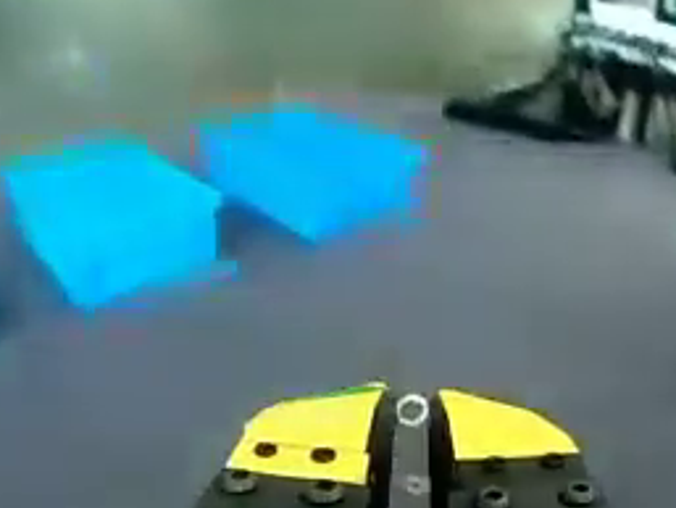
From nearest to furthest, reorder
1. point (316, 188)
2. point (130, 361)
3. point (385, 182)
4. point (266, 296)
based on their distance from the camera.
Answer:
point (130, 361), point (266, 296), point (316, 188), point (385, 182)

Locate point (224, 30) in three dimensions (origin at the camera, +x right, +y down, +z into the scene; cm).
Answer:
(-14.4, -26.4, 63.2)

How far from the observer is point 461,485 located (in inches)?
3.07

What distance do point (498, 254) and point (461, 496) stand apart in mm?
350

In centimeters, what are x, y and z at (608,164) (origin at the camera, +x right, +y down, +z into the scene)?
(31.6, -9.8, 59.4)

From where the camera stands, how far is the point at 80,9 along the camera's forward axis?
0.50m

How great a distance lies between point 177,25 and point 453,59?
1.838 feet

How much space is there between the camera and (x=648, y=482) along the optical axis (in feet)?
0.69

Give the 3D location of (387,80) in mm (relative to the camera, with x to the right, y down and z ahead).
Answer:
(78, -278, 866)

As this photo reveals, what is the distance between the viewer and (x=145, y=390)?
0.887ft

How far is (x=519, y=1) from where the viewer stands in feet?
3.42

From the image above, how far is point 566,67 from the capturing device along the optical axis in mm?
676

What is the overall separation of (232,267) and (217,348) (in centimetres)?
8.9

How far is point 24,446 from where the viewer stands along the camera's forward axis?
8.85 inches

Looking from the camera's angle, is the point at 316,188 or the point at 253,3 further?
the point at 253,3

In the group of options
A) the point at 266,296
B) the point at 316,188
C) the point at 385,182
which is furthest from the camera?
the point at 385,182

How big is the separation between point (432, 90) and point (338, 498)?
0.95 meters

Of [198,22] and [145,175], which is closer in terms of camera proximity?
[145,175]

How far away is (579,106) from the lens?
71.6 centimetres

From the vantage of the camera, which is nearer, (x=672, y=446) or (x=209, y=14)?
(x=672, y=446)

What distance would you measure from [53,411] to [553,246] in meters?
0.37

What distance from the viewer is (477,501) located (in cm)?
7.2

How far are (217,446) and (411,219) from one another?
27.2 centimetres
